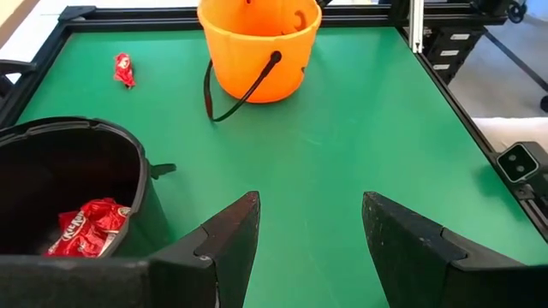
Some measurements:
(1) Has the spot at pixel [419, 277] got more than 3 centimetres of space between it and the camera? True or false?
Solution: true
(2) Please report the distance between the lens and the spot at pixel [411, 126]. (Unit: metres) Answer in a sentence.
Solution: In this image, the depth of the spot at pixel [411, 126] is roughly 0.46 metres.
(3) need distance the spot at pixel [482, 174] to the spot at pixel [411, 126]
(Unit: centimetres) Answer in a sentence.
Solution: Between the spot at pixel [482, 174] and the spot at pixel [411, 126], the distance is 12 centimetres.
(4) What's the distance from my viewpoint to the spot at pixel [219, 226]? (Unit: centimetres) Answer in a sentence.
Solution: Measured from the camera, the spot at pixel [219, 226] is 7 centimetres away.
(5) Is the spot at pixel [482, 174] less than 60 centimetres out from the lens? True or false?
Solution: true
